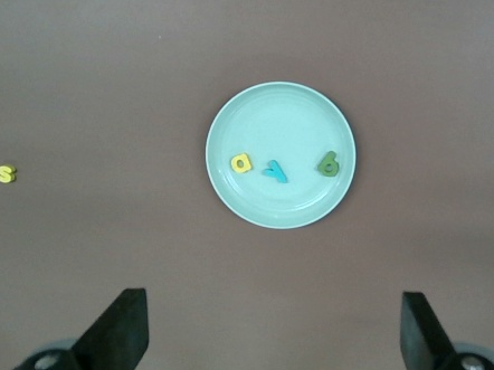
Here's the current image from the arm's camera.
Depth-wise, along the approach, the blue plate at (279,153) lies in front of the fingers by 43.0 cm.
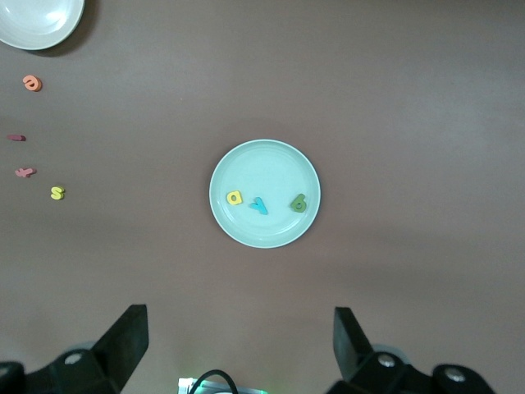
Depth-wise, along the approach, the blue plate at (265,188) lies in front of the fingers by 42.7 cm.
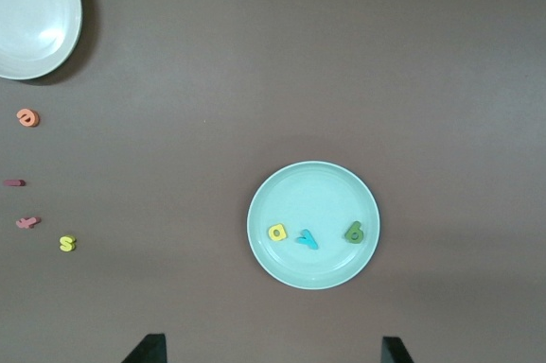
Depth-wise, along the approach, the blue plate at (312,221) lies in front of the fingers by 40.6 cm.
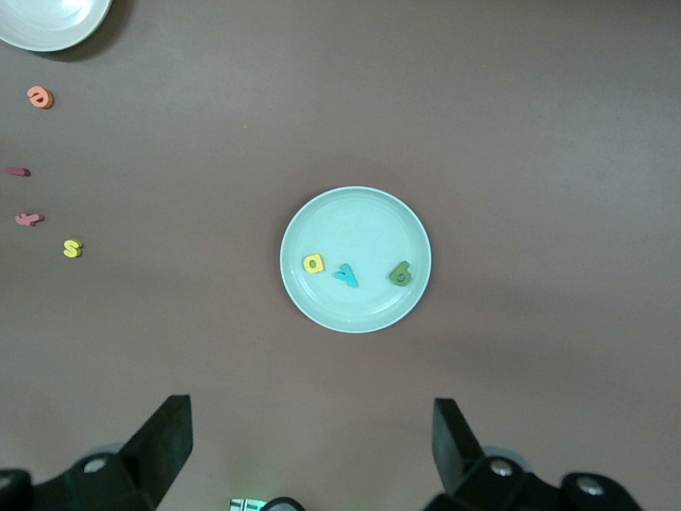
Depth-wise, along the approach, the blue plate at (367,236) lies in front of the fingers by 39.5 cm.
